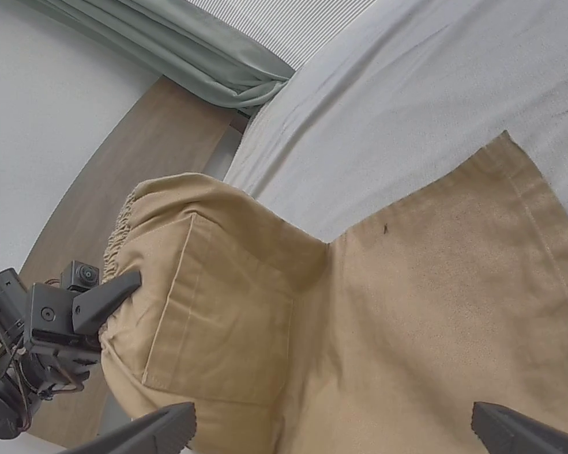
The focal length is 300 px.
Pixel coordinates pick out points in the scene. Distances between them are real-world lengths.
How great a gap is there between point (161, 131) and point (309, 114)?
2.688 feet

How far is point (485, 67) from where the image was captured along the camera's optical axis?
10.01 inches

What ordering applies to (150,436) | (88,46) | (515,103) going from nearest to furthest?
(150,436)
(515,103)
(88,46)

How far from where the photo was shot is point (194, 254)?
0.211 m

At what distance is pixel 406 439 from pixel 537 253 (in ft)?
0.478

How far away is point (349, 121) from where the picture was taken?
0.470 metres

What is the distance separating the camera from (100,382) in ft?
2.505

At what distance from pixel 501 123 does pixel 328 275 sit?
0.706ft

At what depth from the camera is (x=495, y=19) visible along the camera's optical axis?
0.277m

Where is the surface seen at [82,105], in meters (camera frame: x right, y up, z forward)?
(-0.830, 0.499, 1.086)

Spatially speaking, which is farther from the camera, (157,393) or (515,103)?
(515,103)

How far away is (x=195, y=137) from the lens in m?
1.268

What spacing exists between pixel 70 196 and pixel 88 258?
0.779 feet

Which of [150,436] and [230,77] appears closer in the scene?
[150,436]

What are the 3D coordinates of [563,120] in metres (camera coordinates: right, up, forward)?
(0.198, 0.085, 0.155)

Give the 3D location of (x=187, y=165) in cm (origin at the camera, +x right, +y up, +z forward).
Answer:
(-39.1, 24.9, 120.3)

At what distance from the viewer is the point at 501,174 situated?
17.6 cm

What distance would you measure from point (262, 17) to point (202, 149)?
2.057 feet

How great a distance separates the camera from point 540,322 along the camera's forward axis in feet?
0.399

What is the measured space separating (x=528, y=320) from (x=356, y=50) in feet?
2.435

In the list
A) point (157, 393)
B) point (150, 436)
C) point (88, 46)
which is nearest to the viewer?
point (150, 436)

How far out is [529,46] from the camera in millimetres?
211

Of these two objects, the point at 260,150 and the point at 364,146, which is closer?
the point at 364,146
